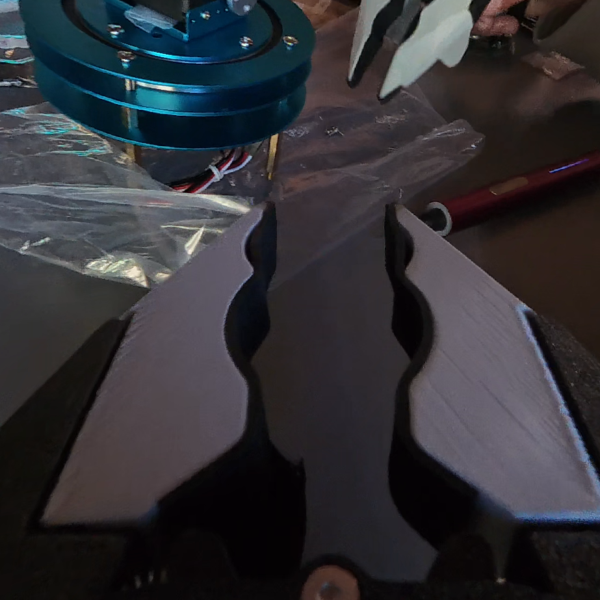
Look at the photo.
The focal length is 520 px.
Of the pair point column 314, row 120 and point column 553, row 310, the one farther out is point column 314, row 120.
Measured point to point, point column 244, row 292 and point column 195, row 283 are 1.0 centimeters apart.
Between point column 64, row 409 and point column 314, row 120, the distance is 27.2 centimeters.
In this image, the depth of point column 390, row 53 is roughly 39.5 centimeters.
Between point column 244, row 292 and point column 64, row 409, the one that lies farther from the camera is point column 244, row 292.
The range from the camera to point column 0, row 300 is 20.7 centimeters.
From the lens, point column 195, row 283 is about 10.5 centimeters away.
